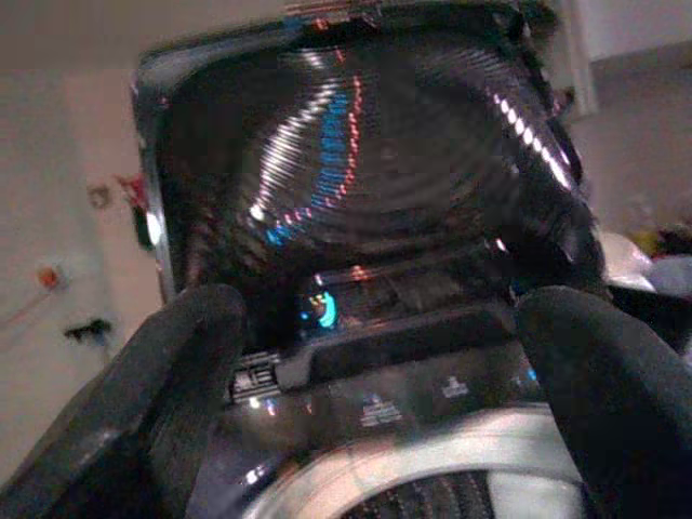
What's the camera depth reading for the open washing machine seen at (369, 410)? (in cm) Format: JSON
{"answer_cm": 41}
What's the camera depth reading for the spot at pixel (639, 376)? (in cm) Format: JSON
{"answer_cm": 7}
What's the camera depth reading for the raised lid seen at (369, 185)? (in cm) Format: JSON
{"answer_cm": 41}
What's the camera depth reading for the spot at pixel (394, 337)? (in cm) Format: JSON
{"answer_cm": 40}
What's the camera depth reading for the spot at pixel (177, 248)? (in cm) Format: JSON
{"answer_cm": 39}
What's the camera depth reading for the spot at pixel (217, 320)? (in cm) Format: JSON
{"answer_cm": 8}
